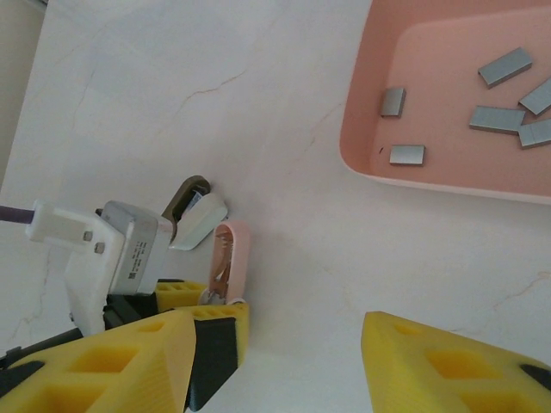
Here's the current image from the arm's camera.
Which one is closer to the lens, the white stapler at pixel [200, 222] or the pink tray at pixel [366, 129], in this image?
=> The pink tray.
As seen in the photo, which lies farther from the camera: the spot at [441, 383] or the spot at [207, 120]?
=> The spot at [207, 120].
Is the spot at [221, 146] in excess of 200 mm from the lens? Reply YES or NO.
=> YES.
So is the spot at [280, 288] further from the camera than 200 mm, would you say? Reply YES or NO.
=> YES.
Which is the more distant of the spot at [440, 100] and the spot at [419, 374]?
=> The spot at [440, 100].
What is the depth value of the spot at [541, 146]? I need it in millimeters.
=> 183 mm.
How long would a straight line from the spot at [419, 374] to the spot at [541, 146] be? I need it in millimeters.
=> 182 mm.
